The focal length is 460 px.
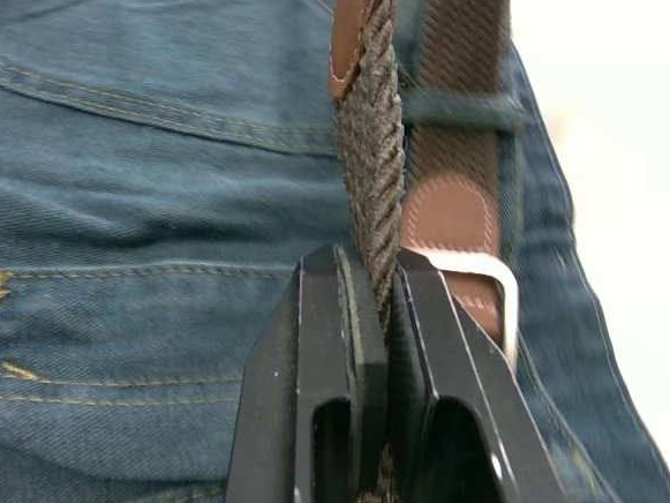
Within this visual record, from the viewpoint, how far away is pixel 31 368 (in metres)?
0.123

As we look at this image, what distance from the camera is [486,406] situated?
5.7cm

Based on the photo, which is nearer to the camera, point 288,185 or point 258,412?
point 258,412

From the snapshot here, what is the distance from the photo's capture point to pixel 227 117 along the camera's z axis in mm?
183

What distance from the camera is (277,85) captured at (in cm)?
19.2

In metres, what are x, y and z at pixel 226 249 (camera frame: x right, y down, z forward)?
(-0.037, -0.001, 0.153)

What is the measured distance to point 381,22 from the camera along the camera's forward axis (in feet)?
0.258

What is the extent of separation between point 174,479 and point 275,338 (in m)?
0.084

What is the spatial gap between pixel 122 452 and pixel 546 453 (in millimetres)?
110

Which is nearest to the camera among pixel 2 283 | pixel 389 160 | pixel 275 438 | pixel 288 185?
pixel 275 438

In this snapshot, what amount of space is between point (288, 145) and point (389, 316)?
0.401 feet

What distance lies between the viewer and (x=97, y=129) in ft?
0.554

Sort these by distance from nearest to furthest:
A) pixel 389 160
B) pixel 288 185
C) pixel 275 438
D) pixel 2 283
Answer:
pixel 275 438 < pixel 389 160 < pixel 2 283 < pixel 288 185

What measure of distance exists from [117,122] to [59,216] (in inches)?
1.85

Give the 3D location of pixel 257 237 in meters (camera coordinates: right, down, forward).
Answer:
(-0.027, -0.005, 0.157)

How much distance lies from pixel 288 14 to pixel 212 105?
64 mm

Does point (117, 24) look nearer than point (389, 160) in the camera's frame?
No

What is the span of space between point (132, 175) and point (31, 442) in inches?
3.47

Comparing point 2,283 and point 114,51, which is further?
point 114,51

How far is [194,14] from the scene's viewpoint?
20.3 centimetres

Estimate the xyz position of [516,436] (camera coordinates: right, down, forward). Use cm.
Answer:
(2.2, 2.2, 5.5)

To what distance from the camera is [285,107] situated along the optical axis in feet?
0.615

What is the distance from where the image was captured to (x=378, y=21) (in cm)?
7.8
